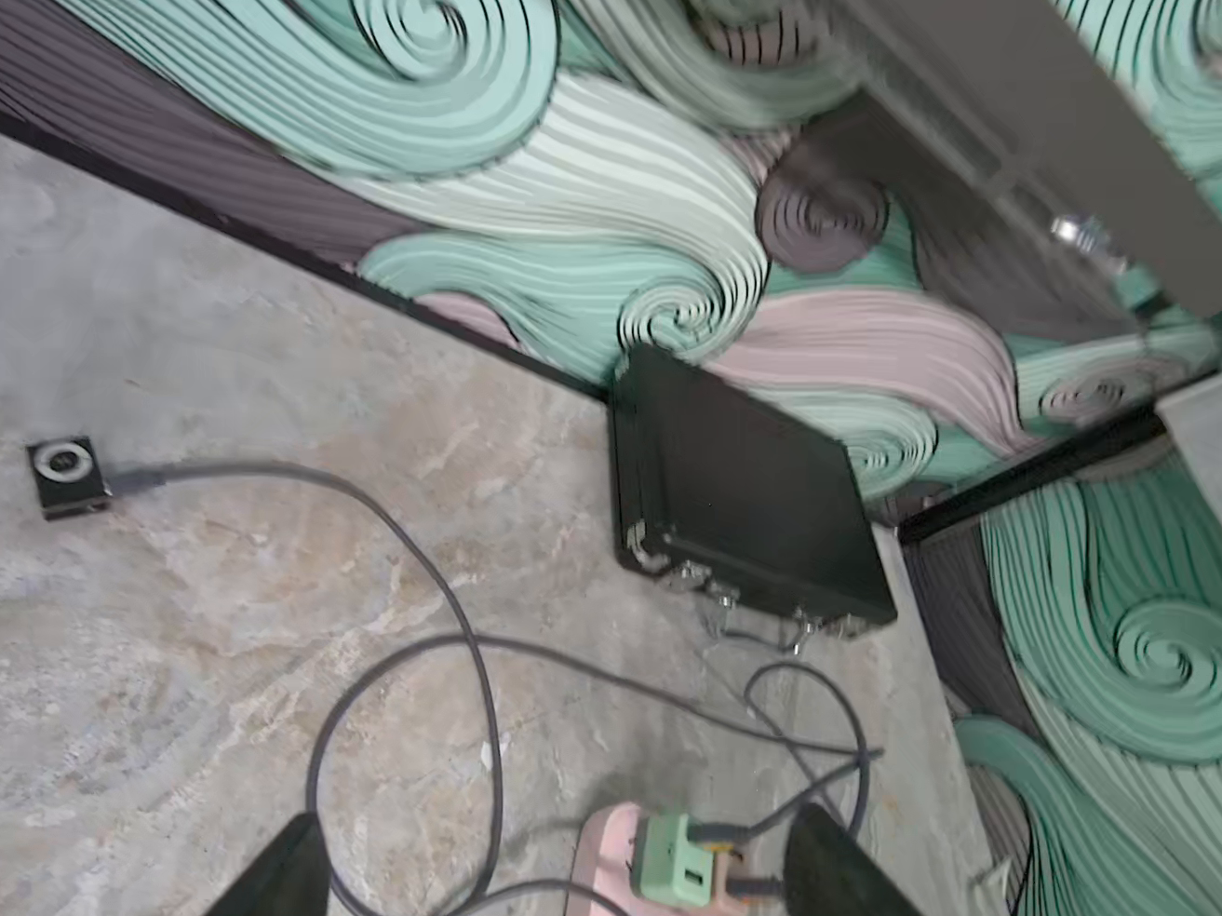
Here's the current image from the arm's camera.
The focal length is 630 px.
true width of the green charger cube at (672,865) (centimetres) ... 4.5
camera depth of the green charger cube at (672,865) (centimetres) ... 34.7
